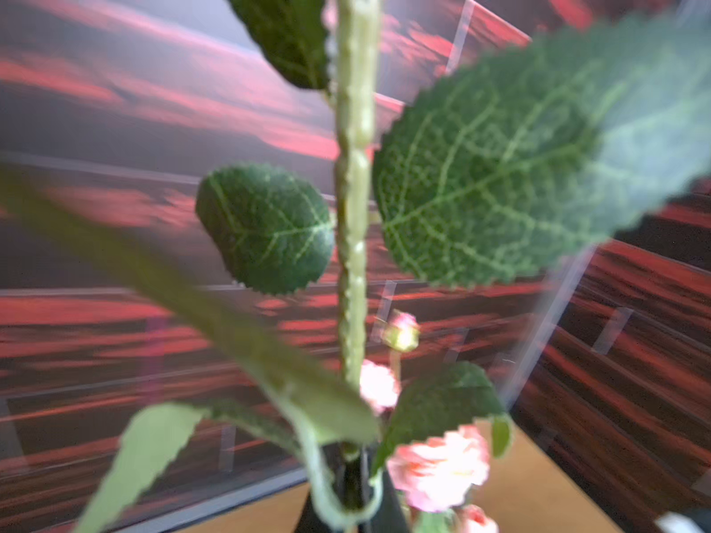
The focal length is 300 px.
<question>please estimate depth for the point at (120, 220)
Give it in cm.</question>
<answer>26.0 centimetres</answer>
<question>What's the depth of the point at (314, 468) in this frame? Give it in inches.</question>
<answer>2.7 inches</answer>
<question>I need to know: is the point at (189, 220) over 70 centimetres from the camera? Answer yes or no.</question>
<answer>no</answer>
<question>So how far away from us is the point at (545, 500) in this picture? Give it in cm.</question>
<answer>62.7 centimetres</answer>
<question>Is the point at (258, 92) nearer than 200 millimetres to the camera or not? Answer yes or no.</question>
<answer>no</answer>
